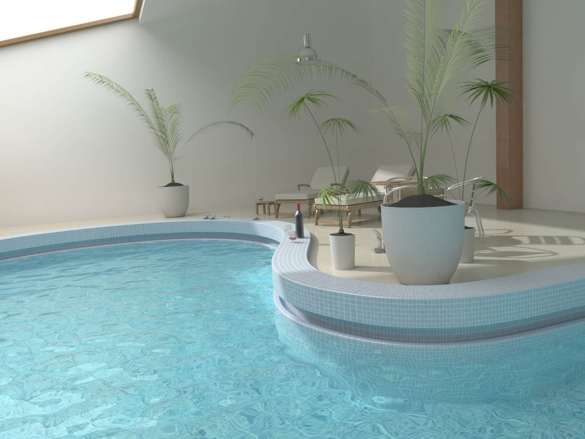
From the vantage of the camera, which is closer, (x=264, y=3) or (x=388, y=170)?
(x=388, y=170)

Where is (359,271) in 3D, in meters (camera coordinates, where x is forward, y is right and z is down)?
(4.67, 0.62, 0.48)

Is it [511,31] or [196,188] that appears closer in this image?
[511,31]

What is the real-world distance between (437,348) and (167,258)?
478 cm

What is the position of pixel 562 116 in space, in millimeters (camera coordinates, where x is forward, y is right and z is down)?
(7825, 4169, -1593)

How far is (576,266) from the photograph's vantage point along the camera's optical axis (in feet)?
13.3

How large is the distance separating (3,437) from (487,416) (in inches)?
95.5

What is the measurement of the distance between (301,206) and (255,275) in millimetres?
5606

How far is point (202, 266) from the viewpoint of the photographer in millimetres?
6568

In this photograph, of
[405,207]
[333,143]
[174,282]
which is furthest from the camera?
[333,143]

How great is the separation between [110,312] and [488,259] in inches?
141

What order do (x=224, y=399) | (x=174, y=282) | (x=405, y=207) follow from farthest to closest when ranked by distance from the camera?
(x=174, y=282) → (x=405, y=207) → (x=224, y=399)

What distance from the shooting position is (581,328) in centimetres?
363

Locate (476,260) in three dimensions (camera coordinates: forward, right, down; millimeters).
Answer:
(4854, 1765, 391)

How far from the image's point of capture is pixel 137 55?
433 inches

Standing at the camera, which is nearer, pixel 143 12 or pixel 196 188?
pixel 143 12

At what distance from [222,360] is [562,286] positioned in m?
2.45

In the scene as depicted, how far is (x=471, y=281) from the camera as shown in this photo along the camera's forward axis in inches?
161

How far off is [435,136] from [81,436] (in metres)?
9.70

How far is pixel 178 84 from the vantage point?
37.2 feet

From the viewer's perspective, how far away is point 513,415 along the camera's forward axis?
249cm

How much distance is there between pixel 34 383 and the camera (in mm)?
3199

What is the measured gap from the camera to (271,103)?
39.9 ft
